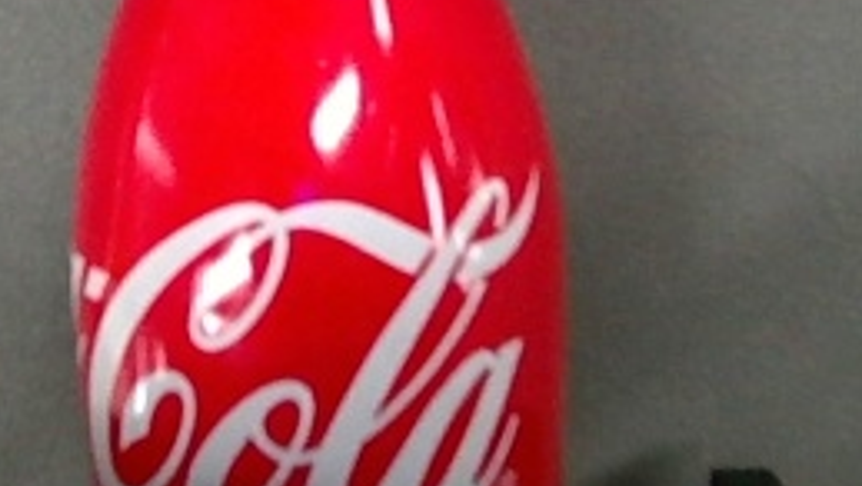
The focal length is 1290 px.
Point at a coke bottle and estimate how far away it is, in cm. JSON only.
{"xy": [324, 254], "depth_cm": 10.7}
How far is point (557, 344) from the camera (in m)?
0.122
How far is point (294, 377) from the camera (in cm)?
10.7
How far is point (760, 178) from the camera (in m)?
0.163
